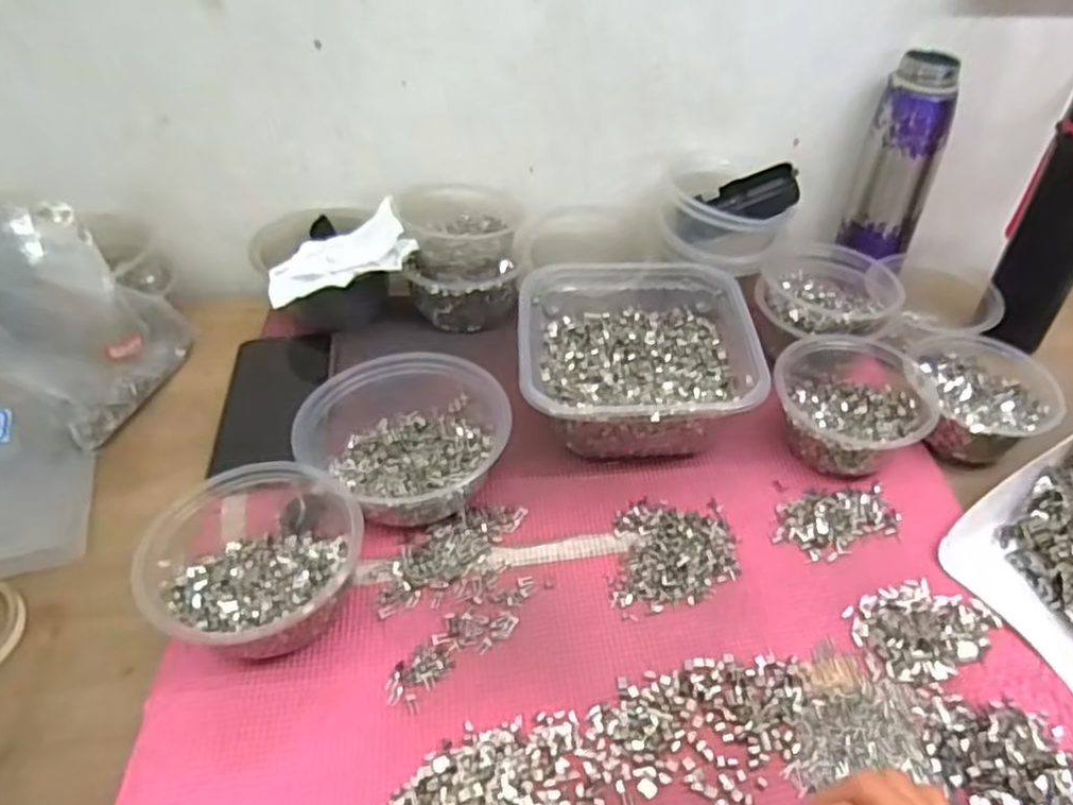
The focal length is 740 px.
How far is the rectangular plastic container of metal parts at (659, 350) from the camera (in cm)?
57.3
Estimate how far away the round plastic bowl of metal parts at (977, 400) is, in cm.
59.4
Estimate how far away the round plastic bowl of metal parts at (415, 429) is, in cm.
50.8
